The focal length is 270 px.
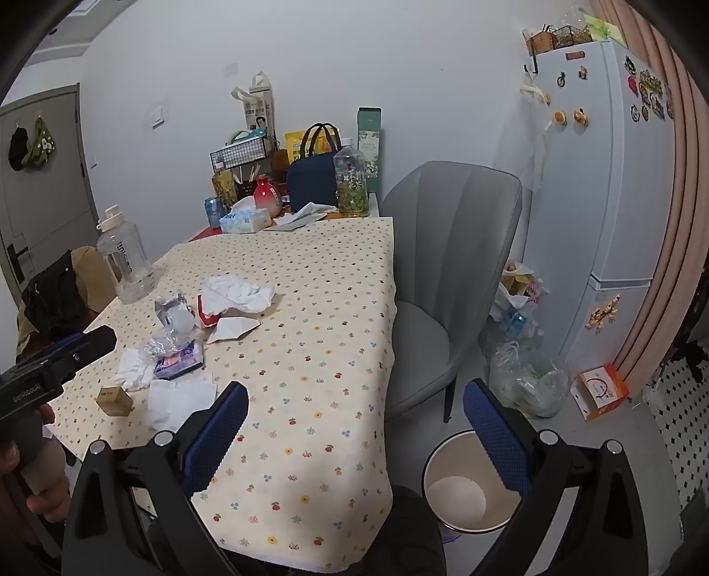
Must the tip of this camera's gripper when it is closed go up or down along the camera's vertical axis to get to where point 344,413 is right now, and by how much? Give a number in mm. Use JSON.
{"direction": "down", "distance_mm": 70}

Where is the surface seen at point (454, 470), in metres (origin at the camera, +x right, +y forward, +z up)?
(0.271, 0.606, -0.452)

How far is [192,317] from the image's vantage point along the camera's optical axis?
0.329 meters

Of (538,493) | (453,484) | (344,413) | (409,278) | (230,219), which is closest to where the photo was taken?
(538,493)

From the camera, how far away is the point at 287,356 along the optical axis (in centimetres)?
32.4

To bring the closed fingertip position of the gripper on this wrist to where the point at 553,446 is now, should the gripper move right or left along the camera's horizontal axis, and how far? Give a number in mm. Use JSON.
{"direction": "right", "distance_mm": 57}

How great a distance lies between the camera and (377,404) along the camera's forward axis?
0.904ft

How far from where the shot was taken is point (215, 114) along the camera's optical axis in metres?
0.913

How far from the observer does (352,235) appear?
25.03 inches

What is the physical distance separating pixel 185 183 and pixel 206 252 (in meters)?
0.798

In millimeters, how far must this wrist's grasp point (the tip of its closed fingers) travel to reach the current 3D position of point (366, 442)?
139

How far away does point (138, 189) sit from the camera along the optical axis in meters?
1.113

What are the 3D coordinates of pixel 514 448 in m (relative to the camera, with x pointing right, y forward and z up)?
(0.048, 0.064, -0.044)

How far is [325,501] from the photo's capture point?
178mm

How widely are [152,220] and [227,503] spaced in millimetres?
1641

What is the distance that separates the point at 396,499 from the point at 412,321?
560 mm

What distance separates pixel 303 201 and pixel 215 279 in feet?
1.582

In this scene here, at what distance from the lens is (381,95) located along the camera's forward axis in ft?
2.835

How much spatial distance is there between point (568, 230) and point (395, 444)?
41.78 inches

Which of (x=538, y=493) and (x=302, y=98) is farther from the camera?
(x=302, y=98)

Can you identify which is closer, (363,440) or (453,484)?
(363,440)

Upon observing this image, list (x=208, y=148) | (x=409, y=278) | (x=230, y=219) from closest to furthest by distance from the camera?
(x=230, y=219), (x=409, y=278), (x=208, y=148)

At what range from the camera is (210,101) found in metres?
0.872

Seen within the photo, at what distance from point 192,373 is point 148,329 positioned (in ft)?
0.623

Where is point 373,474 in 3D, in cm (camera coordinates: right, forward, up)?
(1.7, 21.5, -15.6)

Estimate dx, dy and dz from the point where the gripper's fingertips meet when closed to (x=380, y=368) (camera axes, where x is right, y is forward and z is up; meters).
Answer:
(0.030, 0.184, -0.039)
